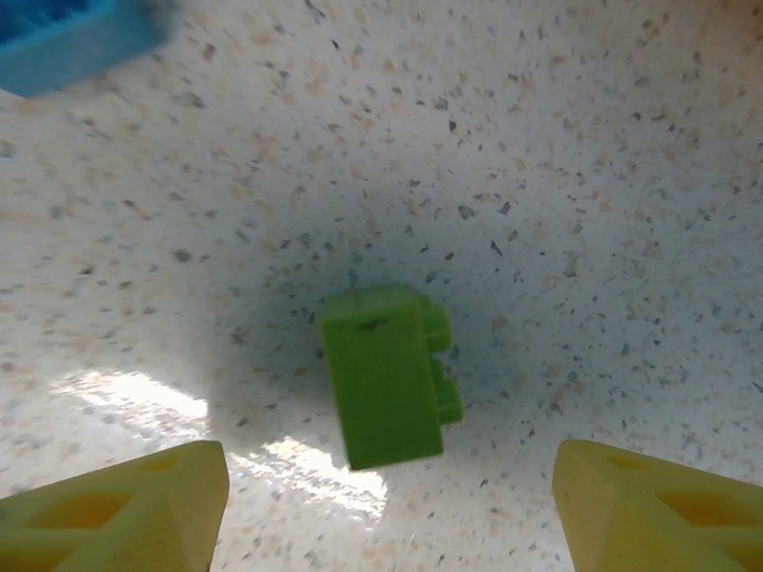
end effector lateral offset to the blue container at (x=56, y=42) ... Left by 2.5 in.
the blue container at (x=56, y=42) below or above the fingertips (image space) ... Above.
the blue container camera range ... 3.4 in.
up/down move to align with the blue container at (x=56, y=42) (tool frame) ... Up by 3.0 in.
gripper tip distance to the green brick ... 0.6 in.
